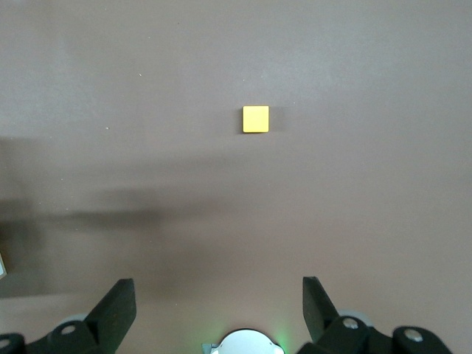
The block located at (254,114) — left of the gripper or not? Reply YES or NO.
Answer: NO
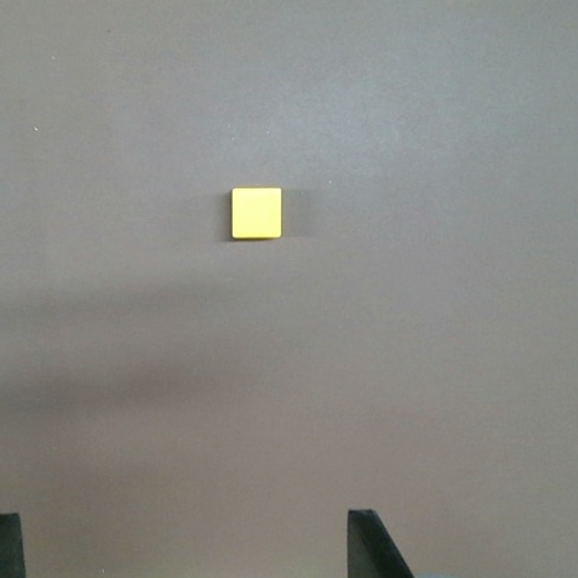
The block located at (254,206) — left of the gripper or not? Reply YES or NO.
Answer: NO
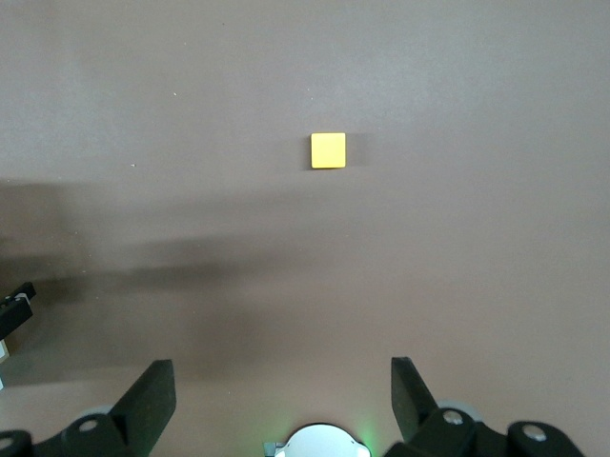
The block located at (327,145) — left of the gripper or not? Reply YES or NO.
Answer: NO
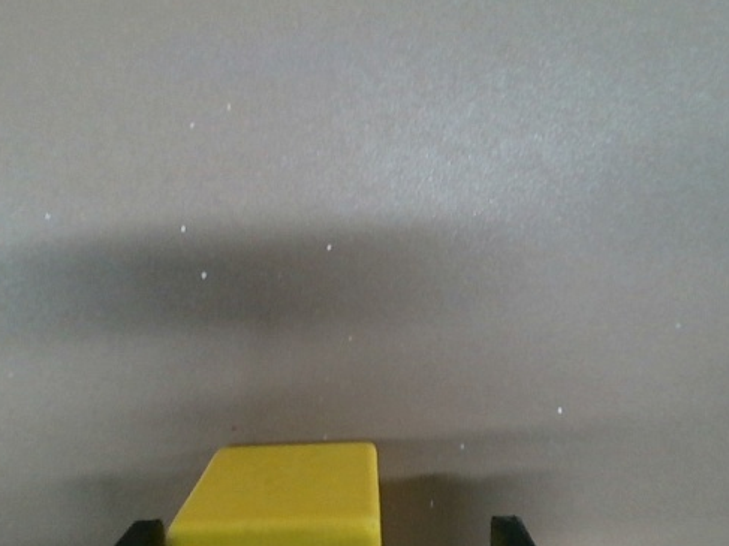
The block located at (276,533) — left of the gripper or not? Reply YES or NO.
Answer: YES
